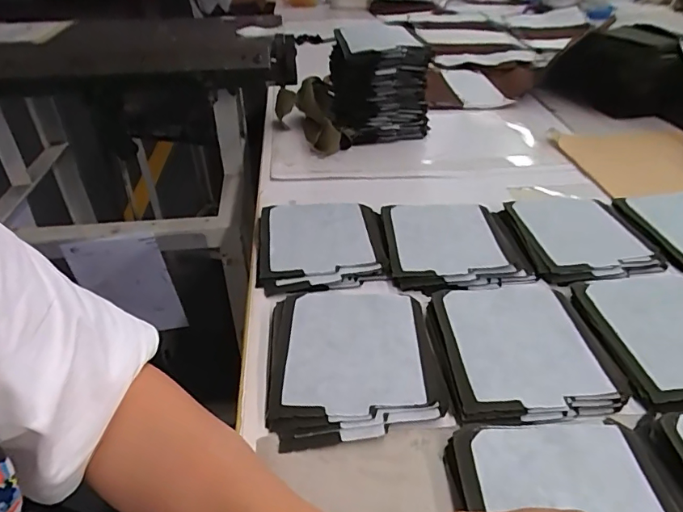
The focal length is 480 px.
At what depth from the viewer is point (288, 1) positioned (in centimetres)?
151.0

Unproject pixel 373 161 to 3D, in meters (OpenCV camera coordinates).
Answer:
(0.047, -0.138, 0.707)

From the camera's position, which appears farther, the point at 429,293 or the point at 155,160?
the point at 155,160

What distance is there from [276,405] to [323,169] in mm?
386

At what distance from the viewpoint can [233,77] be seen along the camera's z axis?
787 millimetres

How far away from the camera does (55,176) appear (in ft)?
3.322

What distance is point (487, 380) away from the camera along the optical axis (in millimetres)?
372

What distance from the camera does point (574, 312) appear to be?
44.2 cm

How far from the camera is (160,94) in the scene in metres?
1.124

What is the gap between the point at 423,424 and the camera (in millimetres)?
352

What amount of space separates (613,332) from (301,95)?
568 mm

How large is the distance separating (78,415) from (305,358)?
0.537 ft

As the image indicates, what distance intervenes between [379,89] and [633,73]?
511 millimetres

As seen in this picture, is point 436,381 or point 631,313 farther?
point 631,313

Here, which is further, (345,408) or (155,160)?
(155,160)

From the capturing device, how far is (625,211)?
1.865 feet

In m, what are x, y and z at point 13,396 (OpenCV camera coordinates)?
(-0.162, 0.069, 0.239)

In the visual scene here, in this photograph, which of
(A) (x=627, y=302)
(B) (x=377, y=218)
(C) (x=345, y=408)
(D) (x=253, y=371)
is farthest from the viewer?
(B) (x=377, y=218)

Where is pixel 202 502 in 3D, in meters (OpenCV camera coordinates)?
(-0.076, 0.134, 0.262)

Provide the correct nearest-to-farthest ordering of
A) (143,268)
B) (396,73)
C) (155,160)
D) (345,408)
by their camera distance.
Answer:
(345,408) → (396,73) → (143,268) → (155,160)

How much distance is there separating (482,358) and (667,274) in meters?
0.245

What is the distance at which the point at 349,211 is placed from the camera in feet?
1.830

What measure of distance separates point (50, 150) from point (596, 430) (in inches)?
42.24
